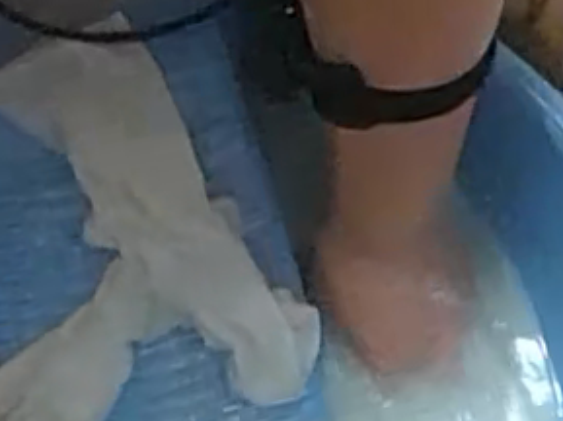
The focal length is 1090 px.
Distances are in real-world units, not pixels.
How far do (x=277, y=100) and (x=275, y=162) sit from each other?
0.031 m

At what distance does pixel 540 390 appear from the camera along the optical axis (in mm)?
599

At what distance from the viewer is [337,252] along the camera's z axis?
56.1 cm

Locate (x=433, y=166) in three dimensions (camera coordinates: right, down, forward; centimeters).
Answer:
(7.4, -2.1, 53.4)

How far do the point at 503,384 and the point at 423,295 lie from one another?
76 millimetres

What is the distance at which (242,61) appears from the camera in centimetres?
54.7

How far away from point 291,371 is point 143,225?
104mm

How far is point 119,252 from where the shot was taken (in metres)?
0.539

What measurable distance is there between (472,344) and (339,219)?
0.118 metres

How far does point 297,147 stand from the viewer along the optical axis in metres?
0.543

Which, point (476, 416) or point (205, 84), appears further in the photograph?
point (476, 416)

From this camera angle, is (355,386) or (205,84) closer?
(205,84)

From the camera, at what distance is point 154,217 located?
53.0 centimetres

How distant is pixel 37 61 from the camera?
0.522 m

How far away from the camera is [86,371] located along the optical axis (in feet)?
1.795

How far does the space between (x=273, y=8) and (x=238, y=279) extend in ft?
0.450

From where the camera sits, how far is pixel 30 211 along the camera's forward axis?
21.48 inches

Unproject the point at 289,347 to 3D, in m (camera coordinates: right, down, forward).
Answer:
(0.004, 0.069, 0.546)

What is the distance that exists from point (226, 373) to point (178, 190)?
3.89 inches

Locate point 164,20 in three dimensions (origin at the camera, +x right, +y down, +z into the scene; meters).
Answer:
(-0.058, -0.095, 0.542)
